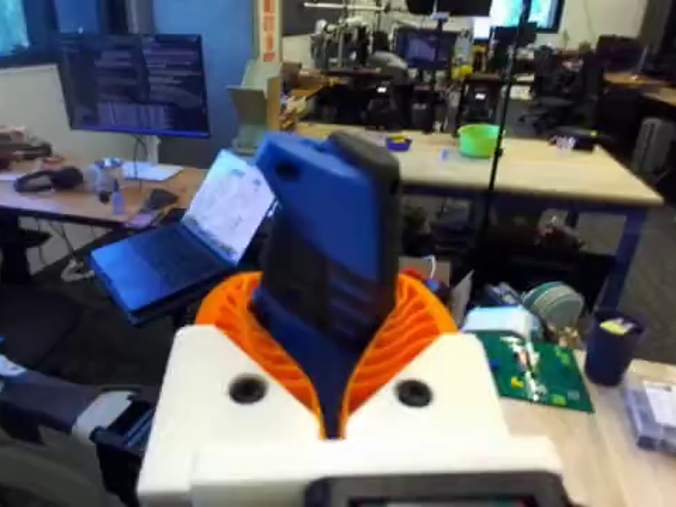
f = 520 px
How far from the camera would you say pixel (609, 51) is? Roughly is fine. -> 6.2 metres.
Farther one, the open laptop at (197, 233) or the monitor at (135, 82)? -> The monitor.
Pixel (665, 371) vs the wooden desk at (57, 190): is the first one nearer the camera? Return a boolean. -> True
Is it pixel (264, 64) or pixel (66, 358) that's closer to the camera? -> Pixel (66, 358).
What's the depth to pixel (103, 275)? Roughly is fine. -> 1.1 metres.
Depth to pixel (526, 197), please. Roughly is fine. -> 2.4 metres.
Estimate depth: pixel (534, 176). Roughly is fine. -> 2.5 metres.
